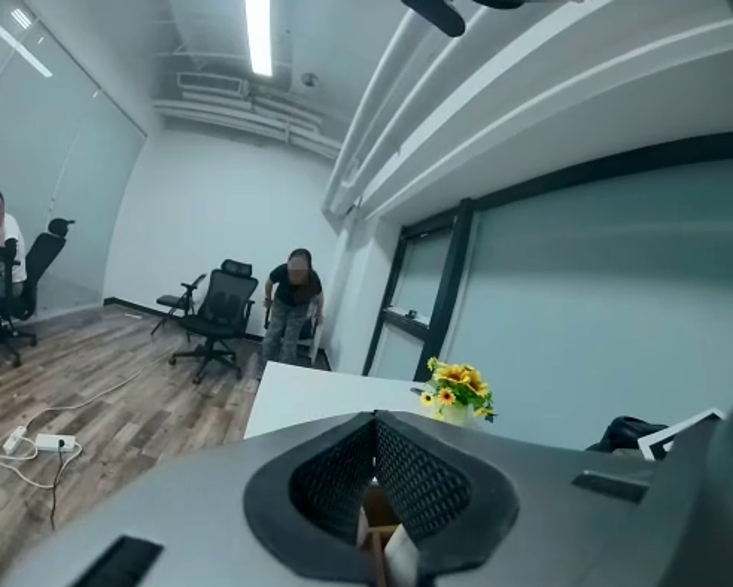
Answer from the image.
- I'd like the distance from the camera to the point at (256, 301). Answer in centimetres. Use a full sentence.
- In this image, the depth of the point at (256, 301) is roughly 286 centimetres.
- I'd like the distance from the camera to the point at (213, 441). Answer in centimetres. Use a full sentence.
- In this image, the depth of the point at (213, 441) is roughly 104 centimetres.
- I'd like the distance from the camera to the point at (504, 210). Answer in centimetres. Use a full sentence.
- In this image, the depth of the point at (504, 210) is roughly 110 centimetres.
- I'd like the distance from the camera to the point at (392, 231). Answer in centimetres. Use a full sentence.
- In this image, the depth of the point at (392, 231) is roughly 217 centimetres.
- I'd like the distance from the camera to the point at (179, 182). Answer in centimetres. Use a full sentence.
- In this image, the depth of the point at (179, 182) is roughly 234 centimetres.
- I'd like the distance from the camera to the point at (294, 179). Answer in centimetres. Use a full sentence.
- In this image, the depth of the point at (294, 179) is roughly 284 centimetres.
